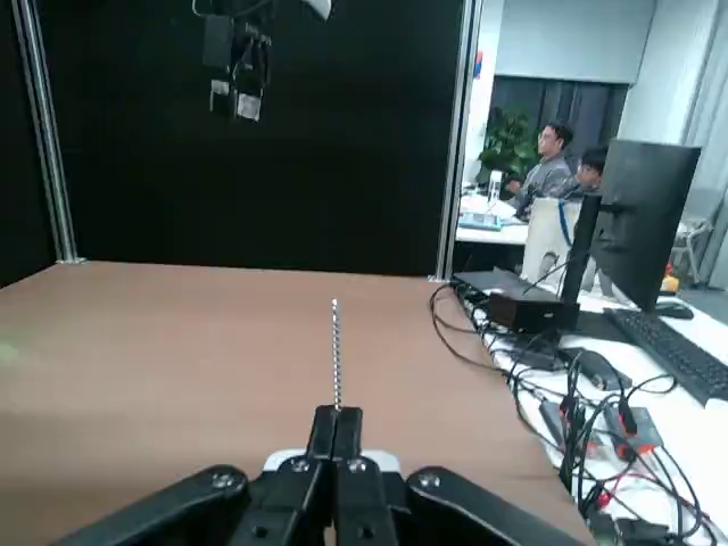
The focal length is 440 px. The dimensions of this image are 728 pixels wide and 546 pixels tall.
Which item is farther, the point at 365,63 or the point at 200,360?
the point at 365,63

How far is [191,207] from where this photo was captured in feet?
4.28

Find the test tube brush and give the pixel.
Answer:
[336,347]

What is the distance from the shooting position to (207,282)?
4.053 ft

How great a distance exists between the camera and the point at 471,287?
118.1 centimetres

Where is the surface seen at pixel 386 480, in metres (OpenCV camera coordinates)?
(0.005, 0.052, 0.112)

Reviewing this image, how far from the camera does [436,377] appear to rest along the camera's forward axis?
834 mm

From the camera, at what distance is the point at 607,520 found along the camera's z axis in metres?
0.53

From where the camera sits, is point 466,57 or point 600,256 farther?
point 466,57

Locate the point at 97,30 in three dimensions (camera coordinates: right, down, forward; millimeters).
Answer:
(-709, -647, 1155)

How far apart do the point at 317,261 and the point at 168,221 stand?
462mm

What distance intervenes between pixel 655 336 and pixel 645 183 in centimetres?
35.5

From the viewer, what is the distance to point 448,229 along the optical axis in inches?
51.72

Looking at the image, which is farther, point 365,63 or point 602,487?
point 365,63

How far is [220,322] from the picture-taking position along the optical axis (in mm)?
996

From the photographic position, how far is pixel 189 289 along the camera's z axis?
117.2cm

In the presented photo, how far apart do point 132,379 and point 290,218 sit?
67.6 centimetres

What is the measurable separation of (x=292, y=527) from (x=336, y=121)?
1.24 meters
